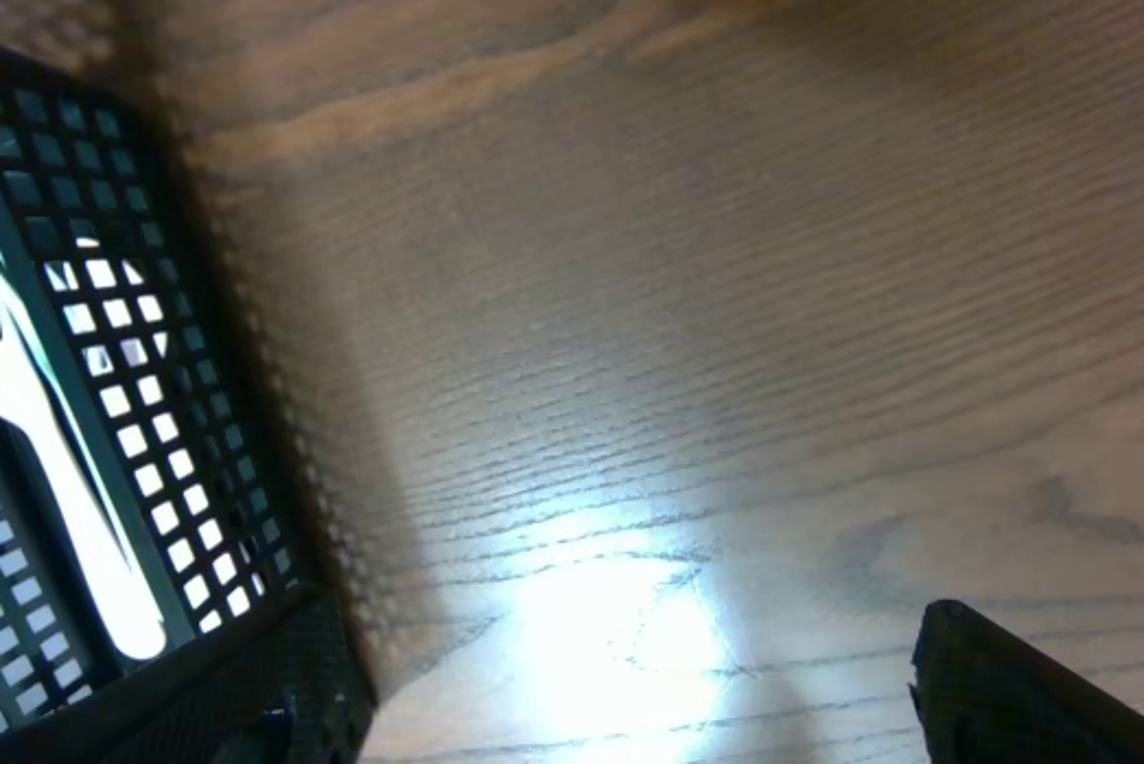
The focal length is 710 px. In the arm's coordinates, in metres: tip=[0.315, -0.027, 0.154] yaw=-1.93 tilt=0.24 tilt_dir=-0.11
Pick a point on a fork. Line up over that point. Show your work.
Fork: pixel (1, 371)
Going straight down, the gripper lands at: (653, 398)
Error right in the image: about -0.245 m
Error up in the image: about 0.007 m
Image right, in the arm's axes = (cos(yaw), sin(yaw)) = (cos(-1.93), sin(-1.93)) = (-0.352, -0.936)
Image up, in the arm's axes = (-sin(yaw), cos(yaw)) = (0.936, -0.352)
Move = error right * image right + error up * image up = -0.245 * (-0.352, -0.936) + 0.007 * (0.936, -0.352) = (0.093, 0.227) m
New position = tip + move = (0.315, -0.027) + (0.093, 0.227) = (0.408, 0.200) m
Length of the move = sqrt(0.093^2 + 0.227^2) = 0.245 m
Lined up already (within 0.02 m)? 0.245 >= 0.02, so no
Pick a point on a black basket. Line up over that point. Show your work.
Black basket: pixel (53, 193)
Going straight down, the gripper lands at: (653, 398)
Error right in the image: about -0.169 m
Error up in the image: about 0.068 m
Image right, in the arm's axes = (cos(yaw), sin(yaw)) = (cos(-1.93), sin(-1.93)) = (-0.352, -0.936)
Image up, in the arm's axes = (-sin(yaw), cos(yaw)) = (0.936, -0.352)
Move = error right * image right + error up * image up = -0.169 * (-0.352, -0.936) + 0.068 * (0.936, -0.352) = (0.123, 0.134) m
New position = tip + move = (0.315, -0.027) + (0.123, 0.134) = (0.438, 0.107) m
Length of the move = sqrt(0.123^2 + 0.134^2) = 0.182 m
Lined up already (within 0.02 m)? 0.182 >= 0.02, so no
